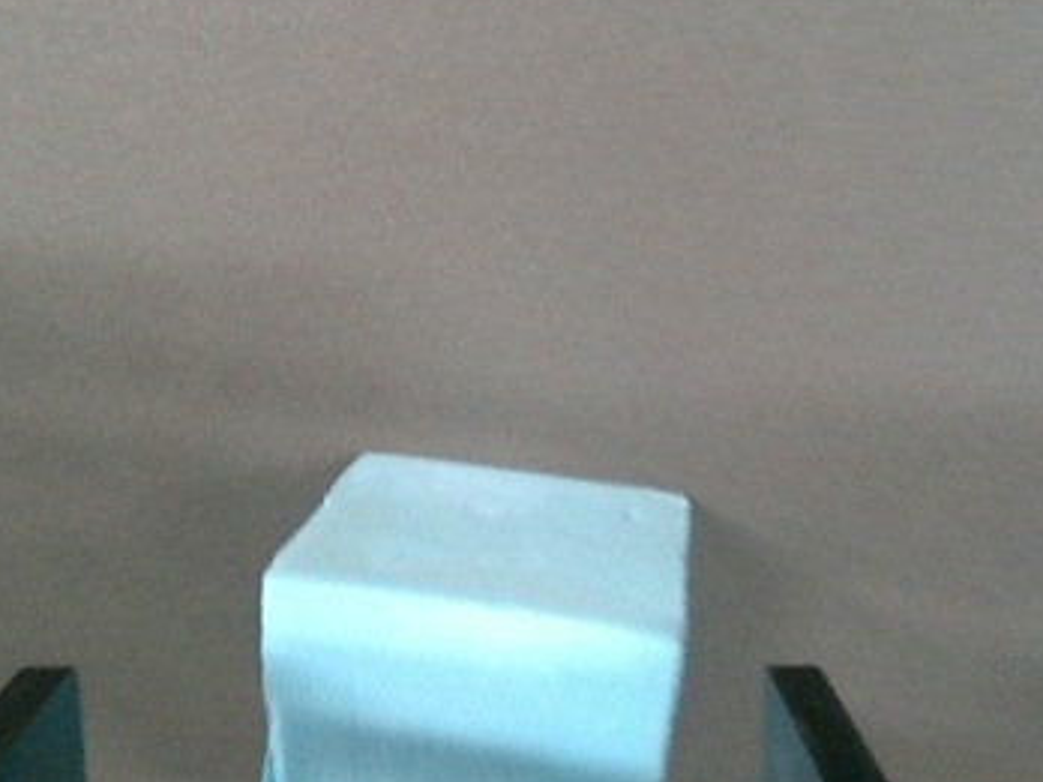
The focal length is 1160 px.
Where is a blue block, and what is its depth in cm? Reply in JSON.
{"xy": [472, 624], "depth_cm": 15.5}
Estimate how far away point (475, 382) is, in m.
0.214
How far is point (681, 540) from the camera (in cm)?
19.1
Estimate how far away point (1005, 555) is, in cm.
20.9
